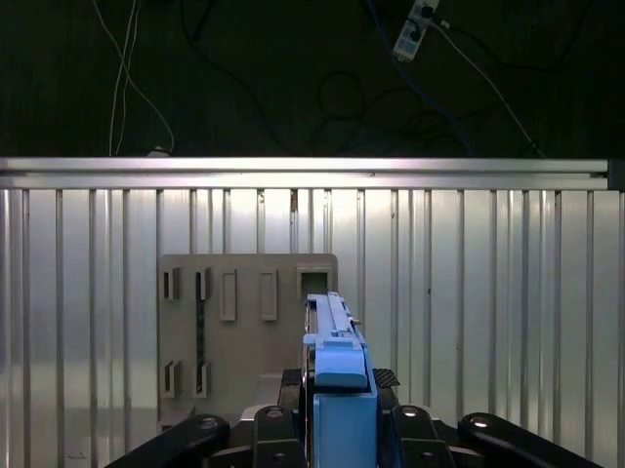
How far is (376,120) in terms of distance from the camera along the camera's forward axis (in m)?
1.27

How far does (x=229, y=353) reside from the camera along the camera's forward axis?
1.472ft

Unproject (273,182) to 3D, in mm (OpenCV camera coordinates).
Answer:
(-43, -65, 458)

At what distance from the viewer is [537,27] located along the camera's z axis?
4.182 feet

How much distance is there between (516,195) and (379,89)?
3.015 ft

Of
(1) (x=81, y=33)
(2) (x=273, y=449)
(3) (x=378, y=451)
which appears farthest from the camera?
(1) (x=81, y=33)

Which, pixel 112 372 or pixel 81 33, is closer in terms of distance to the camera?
pixel 112 372

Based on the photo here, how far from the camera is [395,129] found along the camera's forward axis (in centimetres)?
127.5

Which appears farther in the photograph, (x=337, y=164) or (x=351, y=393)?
(x=337, y=164)

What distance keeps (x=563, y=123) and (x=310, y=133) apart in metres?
0.85

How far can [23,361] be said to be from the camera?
45.4cm

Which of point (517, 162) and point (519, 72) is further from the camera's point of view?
point (519, 72)

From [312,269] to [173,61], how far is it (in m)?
1.14

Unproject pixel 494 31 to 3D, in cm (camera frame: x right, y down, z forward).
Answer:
(61.1, -68.5, 127.0)

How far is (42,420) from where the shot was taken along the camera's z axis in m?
0.46

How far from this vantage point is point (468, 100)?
1275mm

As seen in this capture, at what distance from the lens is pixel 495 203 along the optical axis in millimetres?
463

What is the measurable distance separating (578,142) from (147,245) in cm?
141.1

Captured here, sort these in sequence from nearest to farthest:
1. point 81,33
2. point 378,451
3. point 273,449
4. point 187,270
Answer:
point 273,449 < point 378,451 < point 187,270 < point 81,33

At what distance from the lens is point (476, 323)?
460 millimetres

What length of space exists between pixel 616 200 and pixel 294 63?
1045 mm

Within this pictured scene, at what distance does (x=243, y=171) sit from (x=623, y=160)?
45.7cm

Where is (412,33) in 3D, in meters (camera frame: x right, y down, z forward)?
(0.335, -0.672, 1.260)
